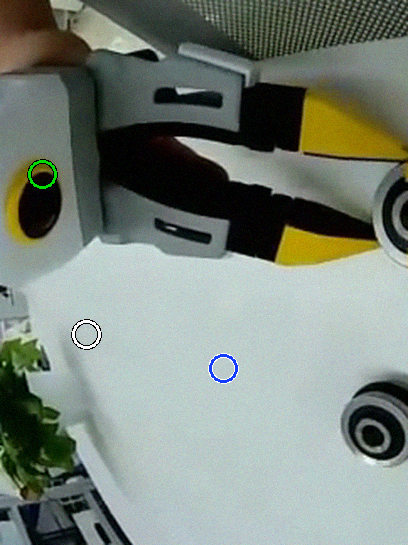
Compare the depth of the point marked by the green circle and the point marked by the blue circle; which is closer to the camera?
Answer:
point marked by the green circle
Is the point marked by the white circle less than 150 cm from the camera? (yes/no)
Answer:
yes
